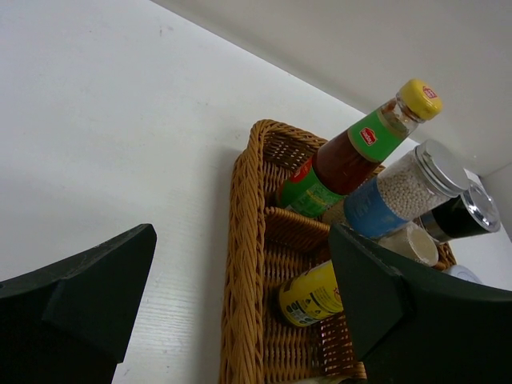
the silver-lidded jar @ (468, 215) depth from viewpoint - 31.1 cm
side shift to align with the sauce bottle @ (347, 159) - 8.9 cm right
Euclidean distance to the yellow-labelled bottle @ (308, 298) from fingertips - 13.2 cm
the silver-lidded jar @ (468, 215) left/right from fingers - 22.5 cm right
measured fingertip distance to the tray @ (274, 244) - 19.3 cm
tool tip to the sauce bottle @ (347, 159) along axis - 11.4 cm
